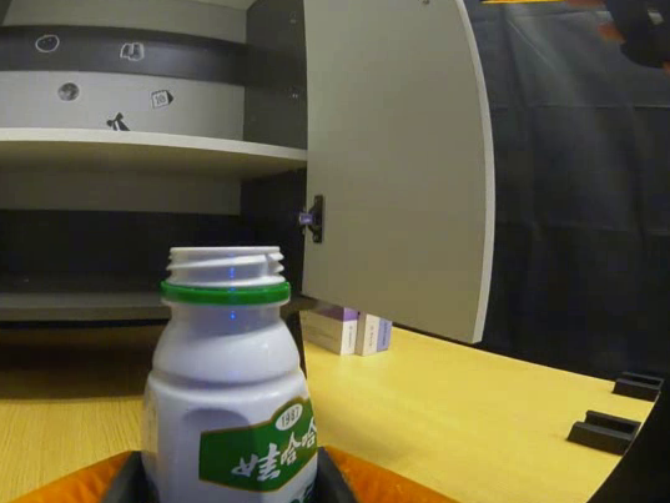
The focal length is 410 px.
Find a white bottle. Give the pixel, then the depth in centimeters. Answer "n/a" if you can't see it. (228, 437), 9.7 cm
